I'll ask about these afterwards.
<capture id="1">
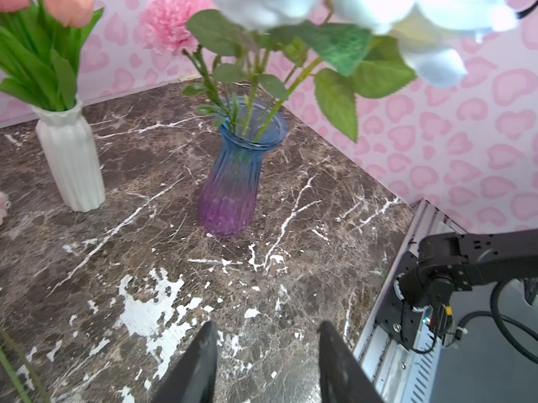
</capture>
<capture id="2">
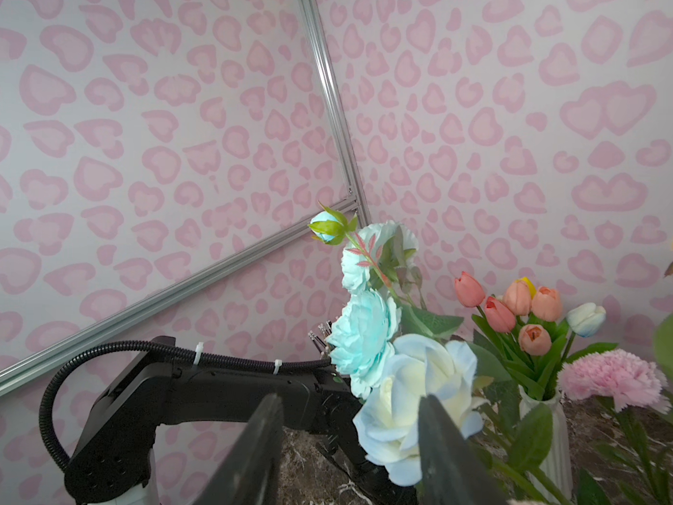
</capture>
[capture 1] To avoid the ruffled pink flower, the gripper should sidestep right.
